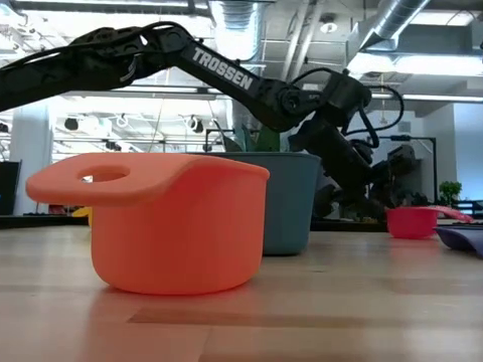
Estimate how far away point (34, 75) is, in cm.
40.4
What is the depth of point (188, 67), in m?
0.471
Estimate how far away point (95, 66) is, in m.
0.408
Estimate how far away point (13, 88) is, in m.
0.397
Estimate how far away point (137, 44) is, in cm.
41.6
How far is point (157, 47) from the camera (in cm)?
43.4
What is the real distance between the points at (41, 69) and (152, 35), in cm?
14.3
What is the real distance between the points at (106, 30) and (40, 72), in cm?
9.6
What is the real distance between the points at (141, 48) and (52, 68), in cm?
11.2
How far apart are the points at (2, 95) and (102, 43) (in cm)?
13.3
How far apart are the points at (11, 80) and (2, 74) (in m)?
0.012
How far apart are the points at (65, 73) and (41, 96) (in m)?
0.050
